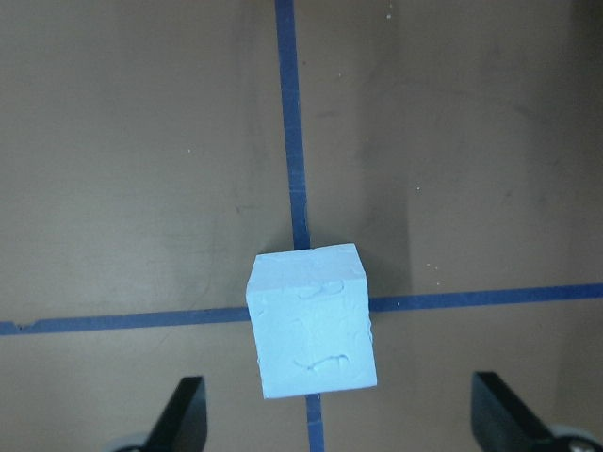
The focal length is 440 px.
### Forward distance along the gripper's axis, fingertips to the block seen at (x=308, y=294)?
~5.5cm.

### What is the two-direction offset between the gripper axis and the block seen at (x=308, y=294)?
Left: 1.0cm / up: 2.0cm.

